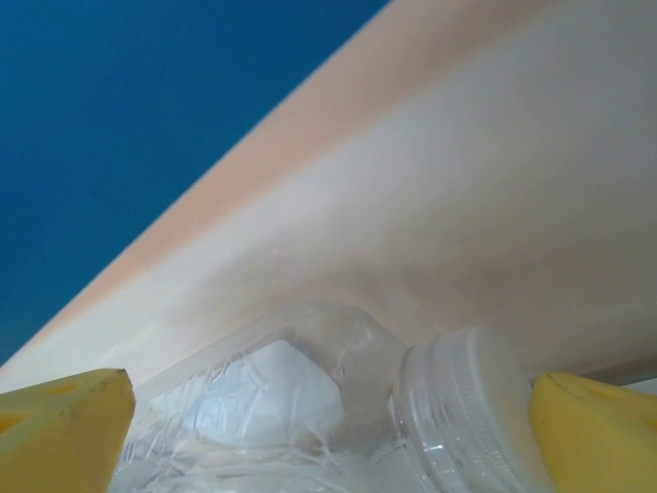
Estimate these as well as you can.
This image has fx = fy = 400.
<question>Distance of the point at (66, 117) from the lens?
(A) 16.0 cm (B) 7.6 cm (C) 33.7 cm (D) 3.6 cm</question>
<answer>(B)</answer>
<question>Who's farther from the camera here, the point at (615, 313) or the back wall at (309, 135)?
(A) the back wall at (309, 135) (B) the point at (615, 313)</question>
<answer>(B)</answer>
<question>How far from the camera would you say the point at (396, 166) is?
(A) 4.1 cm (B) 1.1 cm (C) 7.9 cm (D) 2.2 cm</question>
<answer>(C)</answer>
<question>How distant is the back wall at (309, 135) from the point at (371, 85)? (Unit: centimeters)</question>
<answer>1.5 cm.</answer>
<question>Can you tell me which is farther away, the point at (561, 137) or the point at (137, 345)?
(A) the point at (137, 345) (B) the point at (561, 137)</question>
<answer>(A)</answer>
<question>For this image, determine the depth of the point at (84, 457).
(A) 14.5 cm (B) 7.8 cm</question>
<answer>(B)</answer>
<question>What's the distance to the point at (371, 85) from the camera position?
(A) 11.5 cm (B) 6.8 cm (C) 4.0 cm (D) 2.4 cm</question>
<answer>(B)</answer>
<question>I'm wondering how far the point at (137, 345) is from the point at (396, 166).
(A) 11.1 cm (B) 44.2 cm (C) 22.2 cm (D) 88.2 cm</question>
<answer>(A)</answer>
